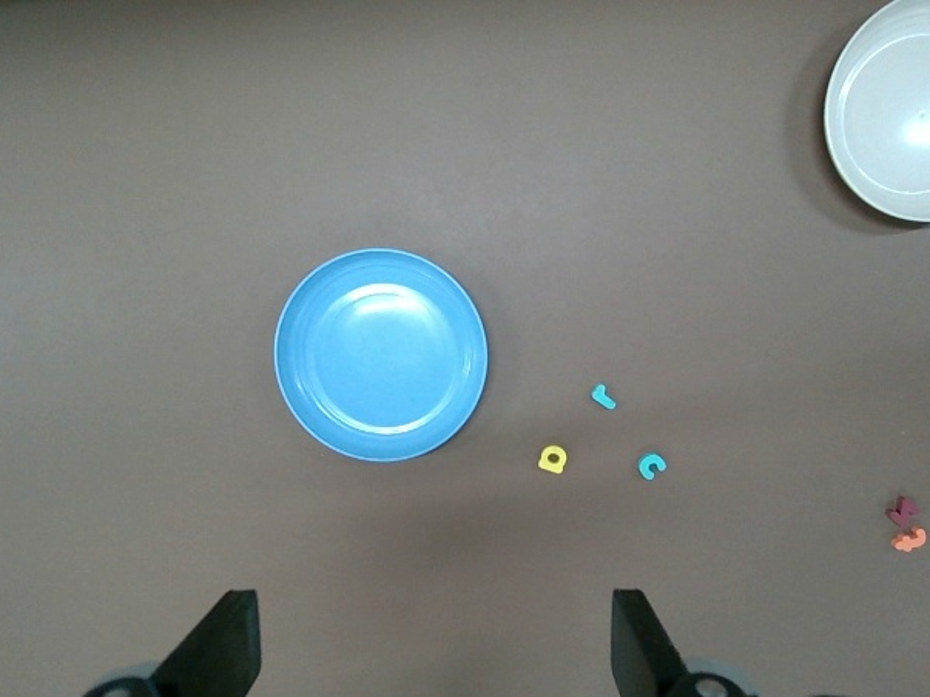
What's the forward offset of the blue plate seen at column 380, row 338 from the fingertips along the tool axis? 16.2 inches.
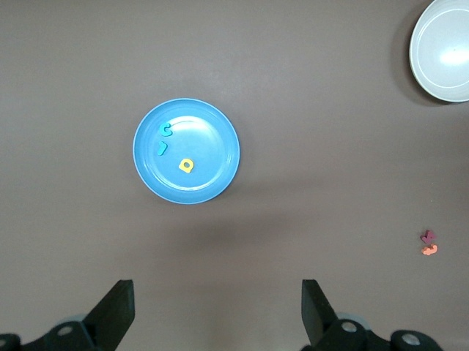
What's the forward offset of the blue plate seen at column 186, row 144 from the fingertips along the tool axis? 15.4 inches.
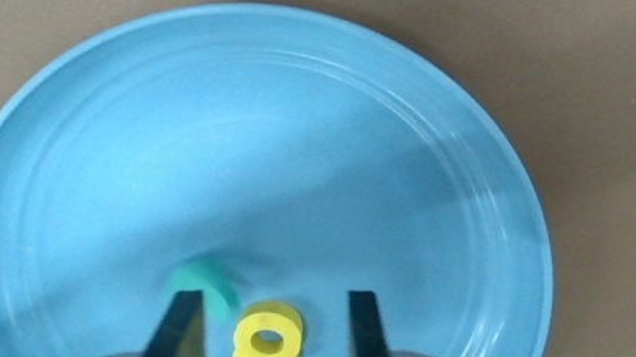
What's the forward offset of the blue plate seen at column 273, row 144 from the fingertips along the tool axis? 1.7 inches.
